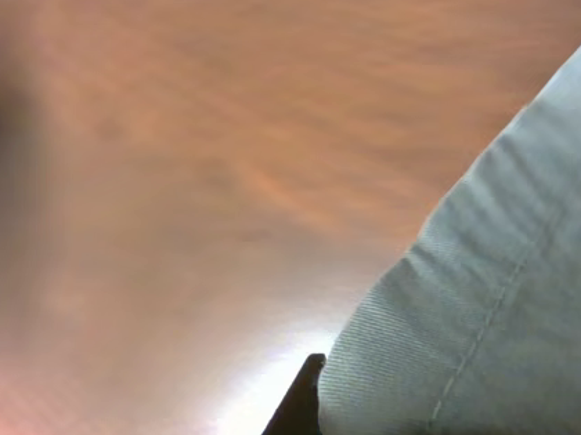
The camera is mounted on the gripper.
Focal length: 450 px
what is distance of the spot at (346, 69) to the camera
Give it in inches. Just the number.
8
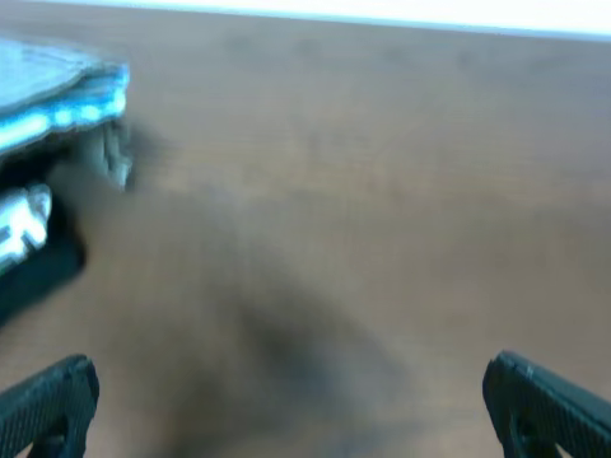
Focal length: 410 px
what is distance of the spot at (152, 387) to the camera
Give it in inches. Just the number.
9
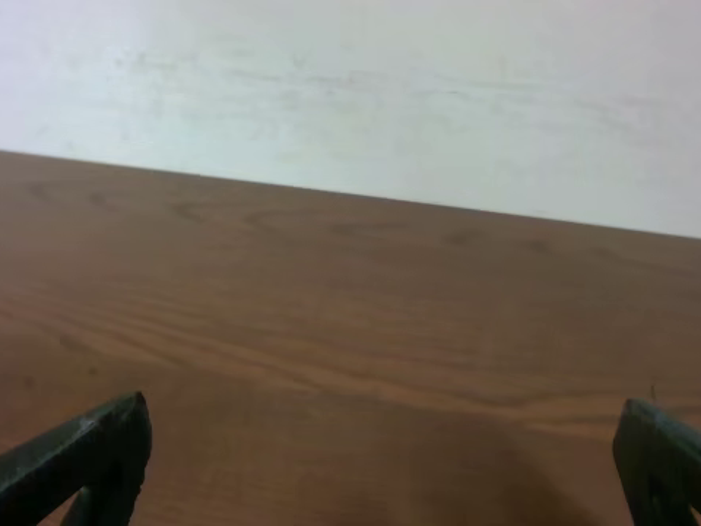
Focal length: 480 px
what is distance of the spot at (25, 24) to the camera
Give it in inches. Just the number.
24
